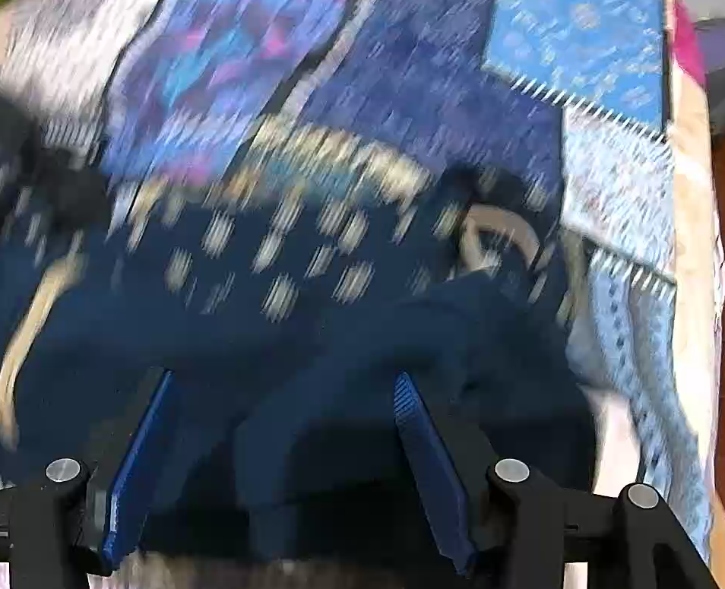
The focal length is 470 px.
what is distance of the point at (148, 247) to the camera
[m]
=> about 0.205 m
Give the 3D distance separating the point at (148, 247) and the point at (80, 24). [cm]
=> about 33.4 cm
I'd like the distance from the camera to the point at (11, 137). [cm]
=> about 30.9 cm
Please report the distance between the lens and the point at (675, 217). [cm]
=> about 34.3 cm
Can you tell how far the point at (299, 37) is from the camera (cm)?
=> about 34.9 cm
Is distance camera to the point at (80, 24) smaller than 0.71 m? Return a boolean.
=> true
